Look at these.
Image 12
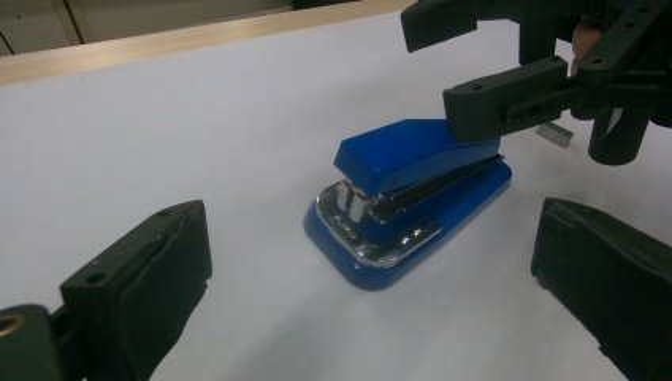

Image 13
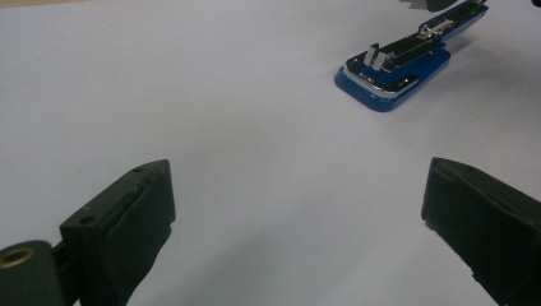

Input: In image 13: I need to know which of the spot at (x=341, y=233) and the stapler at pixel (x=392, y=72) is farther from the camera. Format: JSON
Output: {"estimate": "stapler at pixel (x=392, y=72)"}
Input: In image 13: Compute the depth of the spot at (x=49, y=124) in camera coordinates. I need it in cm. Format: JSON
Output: {"estimate_cm": 18.3}
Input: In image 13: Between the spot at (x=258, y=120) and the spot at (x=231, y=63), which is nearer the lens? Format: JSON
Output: {"estimate": "spot at (x=258, y=120)"}
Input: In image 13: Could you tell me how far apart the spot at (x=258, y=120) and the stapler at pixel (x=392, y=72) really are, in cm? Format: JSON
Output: {"estimate_cm": 11.5}
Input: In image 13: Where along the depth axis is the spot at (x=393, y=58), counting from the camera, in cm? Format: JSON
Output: {"estimate_cm": 22.1}
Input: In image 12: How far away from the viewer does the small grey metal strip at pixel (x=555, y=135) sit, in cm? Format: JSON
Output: {"estimate_cm": 26.8}
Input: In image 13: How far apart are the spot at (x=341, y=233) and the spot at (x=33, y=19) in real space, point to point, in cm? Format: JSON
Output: {"estimate_cm": 33.2}
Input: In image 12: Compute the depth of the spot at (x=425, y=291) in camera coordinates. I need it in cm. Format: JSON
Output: {"estimate_cm": 16.3}
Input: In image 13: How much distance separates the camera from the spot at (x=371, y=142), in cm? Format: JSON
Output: {"estimate_cm": 20.3}
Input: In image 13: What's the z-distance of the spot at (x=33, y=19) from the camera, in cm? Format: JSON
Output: {"estimate_cm": 26.1}
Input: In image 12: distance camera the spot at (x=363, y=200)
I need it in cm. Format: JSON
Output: {"estimate_cm": 14.7}
